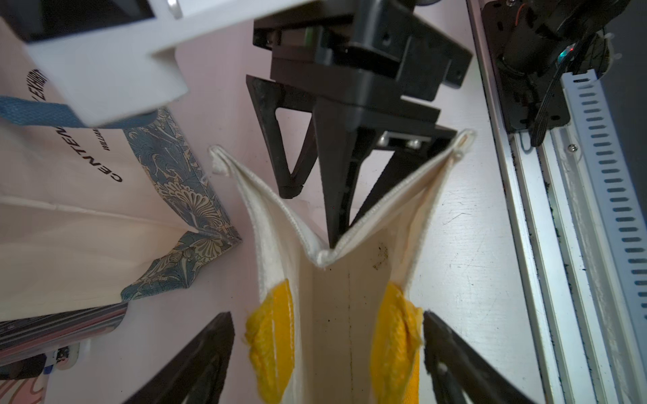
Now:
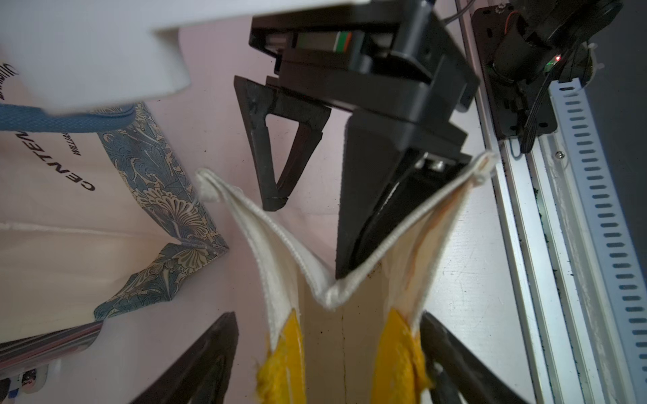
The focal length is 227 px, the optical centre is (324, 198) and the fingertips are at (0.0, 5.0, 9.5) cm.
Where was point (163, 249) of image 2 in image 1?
[182, 237]
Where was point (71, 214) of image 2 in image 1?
[104, 201]
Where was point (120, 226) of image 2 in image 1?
[145, 213]
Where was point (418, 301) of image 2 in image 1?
[409, 268]
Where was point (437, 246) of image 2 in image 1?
[425, 217]
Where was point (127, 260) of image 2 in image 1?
[150, 246]
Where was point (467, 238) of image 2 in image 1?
[474, 231]
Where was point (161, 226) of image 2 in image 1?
[180, 215]
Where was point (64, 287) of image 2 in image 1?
[97, 268]
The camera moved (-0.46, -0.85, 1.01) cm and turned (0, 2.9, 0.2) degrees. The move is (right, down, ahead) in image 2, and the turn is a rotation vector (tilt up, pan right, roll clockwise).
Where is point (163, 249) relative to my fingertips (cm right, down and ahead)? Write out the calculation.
In image 1: (182, 237)
Lens distortion: small
With the camera's turn undone = (182, 237) rotated by (0, -2.9, -0.2) degrees = (166, 239)
Disparity in y = 239 - 249 = -10 px
Pixels from centre = 239 - 198 = 41 px
Depth = (focal length × move down - pixels from centre × move ahead) / disparity = (227 × (-0.85) - 41 × 1.01) / (-10) = (-192.95 - 41.41) / (-10) = -234.36 / (-10) = 23.4 cm
Right of the camera ≈ -16.7 cm
Down from the camera ≈ 5.0 cm
Offset = (right, down, depth) - fingertips = (-16.7, 5.0, 23.4) - (0.0, 5.0, 9.5) = (-16.7, 0.0, 13.9) cm
Would closing now pinch that exact spot? no
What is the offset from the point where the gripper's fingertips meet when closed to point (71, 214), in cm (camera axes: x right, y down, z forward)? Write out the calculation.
In image 1: (104, 201)
Lens distortion: small, but non-square pixels can throw off triangulation
Depth ≈ 16.5 cm
Right of the camera = (x - centre x) × depth / focal length = (71 - 324) × 16.5 / 227 = -18.4 cm
Down from the camera = (y - centre y) × depth / focal length = (214 - 198) × 16.5 / 227 = 1.2 cm
Offset = (right, down, depth) - fingertips = (-18.4, 1.2, 16.5) - (0.0, 5.0, 9.5) = (-18.4, -3.8, 7.0) cm
Would closing now pinch that exact spot? no
